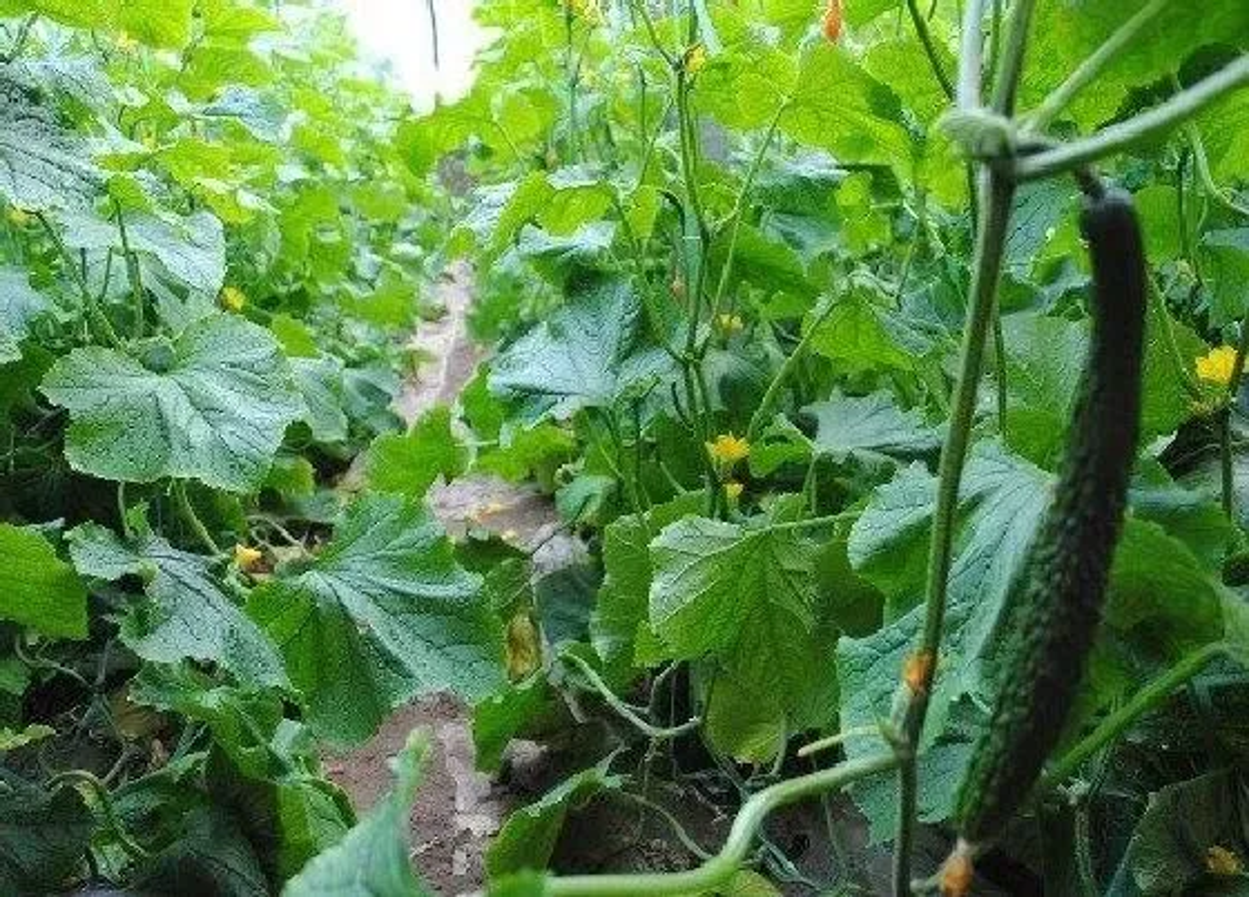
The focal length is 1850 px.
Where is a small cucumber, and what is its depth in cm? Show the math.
Position in the image: (1064, 536)
Edge pixels: (951, 891), (1131, 201)
Span in the image = √((1131 − 951)² + (891 − 201)²) = 713 px
Actual span ≈ 26.0 cm
Depth = focal length × actual span ÷ span in the image = 1850 × 26.0 ÷ 713 = 67.5 cm
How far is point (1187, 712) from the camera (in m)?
0.990
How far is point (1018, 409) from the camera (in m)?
0.980
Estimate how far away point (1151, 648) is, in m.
0.852
